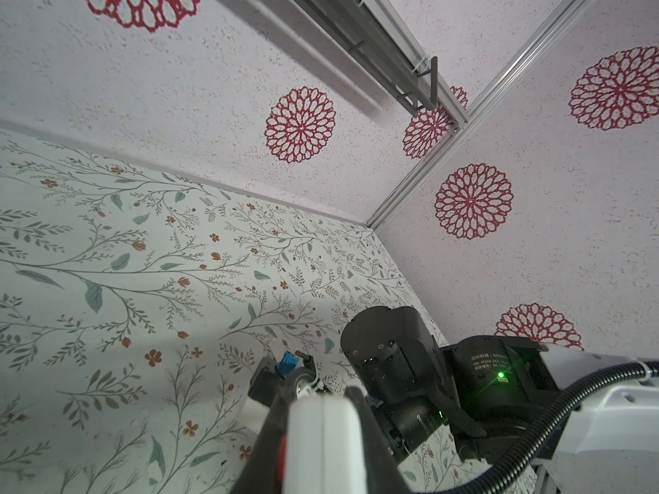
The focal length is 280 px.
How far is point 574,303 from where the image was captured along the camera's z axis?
2.149 feet

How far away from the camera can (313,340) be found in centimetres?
45.7

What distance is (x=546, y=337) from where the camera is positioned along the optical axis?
682 mm

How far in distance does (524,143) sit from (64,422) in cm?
98.4

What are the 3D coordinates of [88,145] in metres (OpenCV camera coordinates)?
(-0.394, -0.155, 0.438)

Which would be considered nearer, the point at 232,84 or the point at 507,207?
the point at 232,84

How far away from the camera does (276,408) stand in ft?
0.26

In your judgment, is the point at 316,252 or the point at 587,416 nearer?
the point at 587,416

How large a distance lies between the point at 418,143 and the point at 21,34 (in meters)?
0.82

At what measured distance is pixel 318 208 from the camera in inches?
32.73

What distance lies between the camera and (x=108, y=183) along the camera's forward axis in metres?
0.40

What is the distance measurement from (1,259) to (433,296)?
2.914 feet

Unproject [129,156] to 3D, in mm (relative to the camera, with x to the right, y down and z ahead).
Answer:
(-357, -152, 482)

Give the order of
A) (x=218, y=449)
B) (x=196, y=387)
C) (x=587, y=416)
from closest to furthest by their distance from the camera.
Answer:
(x=587, y=416)
(x=218, y=449)
(x=196, y=387)

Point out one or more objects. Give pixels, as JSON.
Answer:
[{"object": "remote control", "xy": [321, 445]}]

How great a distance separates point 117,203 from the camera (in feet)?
1.27

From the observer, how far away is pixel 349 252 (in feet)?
2.42

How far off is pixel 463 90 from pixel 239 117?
1.972 feet
